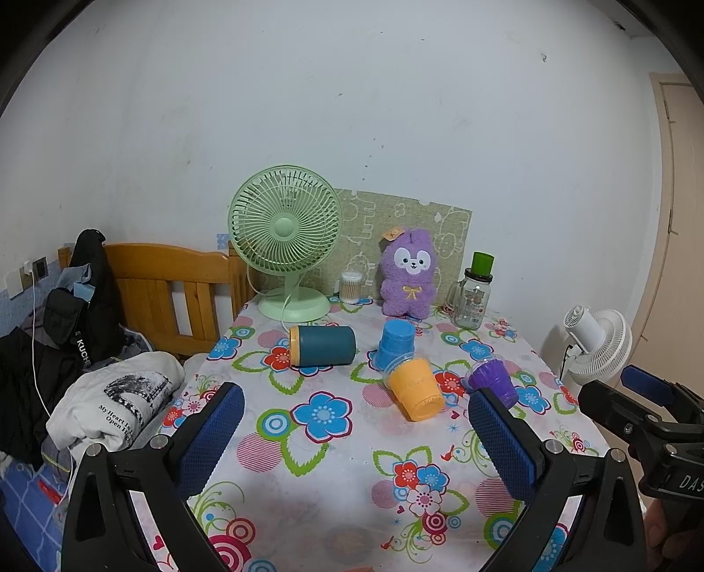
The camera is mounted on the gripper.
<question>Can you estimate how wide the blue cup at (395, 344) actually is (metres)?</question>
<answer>approx. 0.060 m</answer>
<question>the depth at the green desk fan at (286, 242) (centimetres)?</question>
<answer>approx. 46.8 cm</answer>
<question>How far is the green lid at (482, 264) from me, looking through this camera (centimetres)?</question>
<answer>approx. 57.4 cm</answer>
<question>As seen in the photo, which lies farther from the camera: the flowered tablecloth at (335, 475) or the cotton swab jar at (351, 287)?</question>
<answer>the cotton swab jar</answer>
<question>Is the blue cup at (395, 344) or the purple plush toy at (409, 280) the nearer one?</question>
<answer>the blue cup</answer>
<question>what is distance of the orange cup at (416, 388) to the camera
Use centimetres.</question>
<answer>approx. 34.4 cm</answer>
